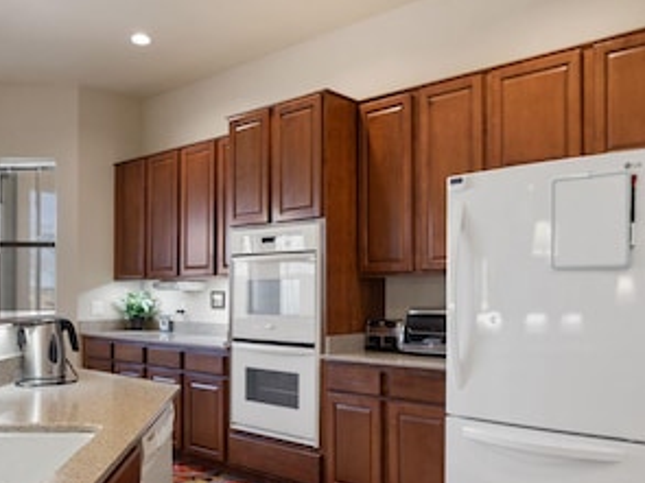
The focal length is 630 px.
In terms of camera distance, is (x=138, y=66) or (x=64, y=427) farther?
(x=138, y=66)

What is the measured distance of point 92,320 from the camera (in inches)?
209

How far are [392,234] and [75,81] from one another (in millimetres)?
3274

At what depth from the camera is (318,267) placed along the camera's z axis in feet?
11.7

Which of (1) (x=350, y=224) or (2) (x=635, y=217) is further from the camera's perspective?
(1) (x=350, y=224)

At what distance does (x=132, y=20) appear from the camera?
4.26 meters

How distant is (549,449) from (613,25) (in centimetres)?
213

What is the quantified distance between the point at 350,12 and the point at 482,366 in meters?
2.56

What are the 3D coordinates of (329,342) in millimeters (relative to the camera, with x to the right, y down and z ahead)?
(32, 575, 3526)

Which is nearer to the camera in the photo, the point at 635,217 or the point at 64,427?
the point at 64,427

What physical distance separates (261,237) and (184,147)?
149 centimetres

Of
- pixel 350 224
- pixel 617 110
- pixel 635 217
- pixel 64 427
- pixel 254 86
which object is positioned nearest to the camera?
pixel 64 427

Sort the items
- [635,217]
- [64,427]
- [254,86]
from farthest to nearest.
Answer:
[254,86] → [635,217] → [64,427]

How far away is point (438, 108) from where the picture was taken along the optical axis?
11.6 feet

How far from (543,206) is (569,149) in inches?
29.0

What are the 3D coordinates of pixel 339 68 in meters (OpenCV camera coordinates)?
(0.11, -1.13, 4.42)

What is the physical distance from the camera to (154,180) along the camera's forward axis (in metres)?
5.22

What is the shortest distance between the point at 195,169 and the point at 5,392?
9.72 ft

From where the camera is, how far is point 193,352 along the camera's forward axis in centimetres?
423

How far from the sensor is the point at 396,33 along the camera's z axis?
4141mm

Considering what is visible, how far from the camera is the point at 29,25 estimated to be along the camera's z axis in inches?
169

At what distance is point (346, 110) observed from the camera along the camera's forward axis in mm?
3838

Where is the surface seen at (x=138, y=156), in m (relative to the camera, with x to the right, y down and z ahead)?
(-1.68, -0.75, 5.84)
